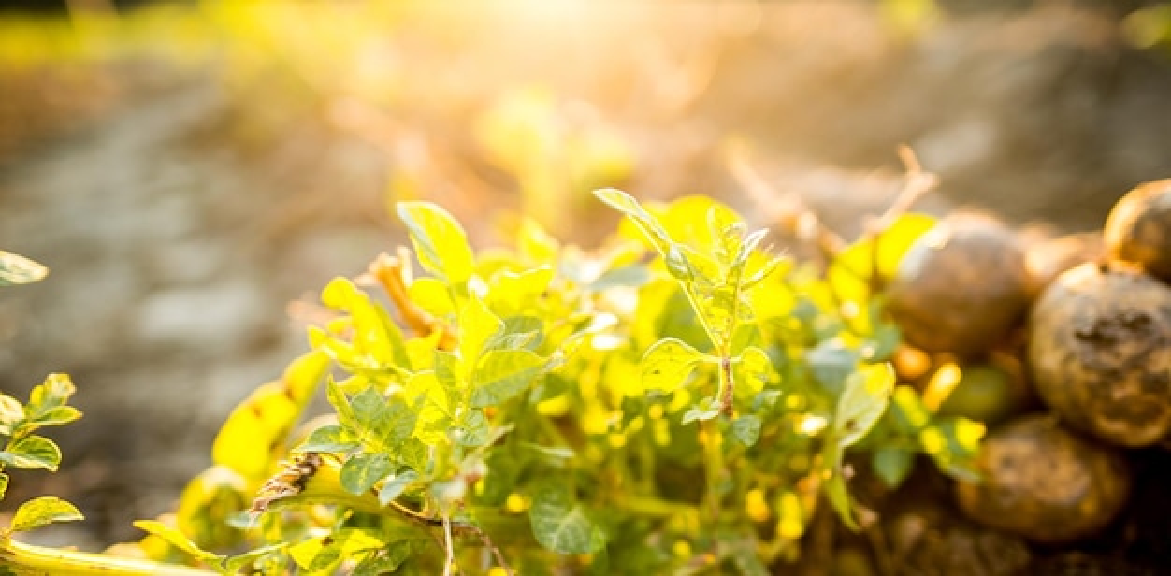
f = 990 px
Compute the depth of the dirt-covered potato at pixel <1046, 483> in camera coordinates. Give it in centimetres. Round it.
40 cm

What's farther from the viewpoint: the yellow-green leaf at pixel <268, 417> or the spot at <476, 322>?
The yellow-green leaf at pixel <268, 417>

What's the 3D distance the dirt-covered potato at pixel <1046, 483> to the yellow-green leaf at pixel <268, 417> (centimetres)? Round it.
32 cm

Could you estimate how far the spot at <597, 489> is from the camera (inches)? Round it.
16 in

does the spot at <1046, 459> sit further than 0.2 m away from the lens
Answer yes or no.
Yes

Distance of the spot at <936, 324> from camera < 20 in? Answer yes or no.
Yes

